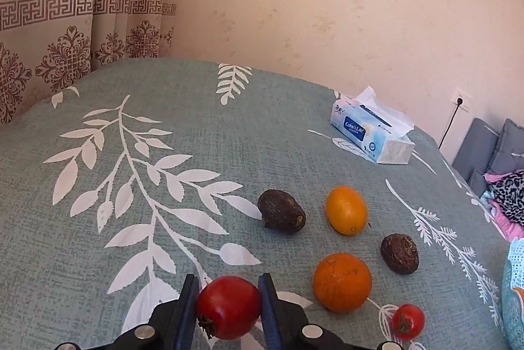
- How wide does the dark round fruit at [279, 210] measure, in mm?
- 37 mm
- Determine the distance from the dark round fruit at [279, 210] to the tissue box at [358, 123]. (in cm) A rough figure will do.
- 26 cm
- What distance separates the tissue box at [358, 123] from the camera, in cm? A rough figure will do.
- 35 cm
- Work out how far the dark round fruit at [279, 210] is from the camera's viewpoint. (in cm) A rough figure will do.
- 19 cm
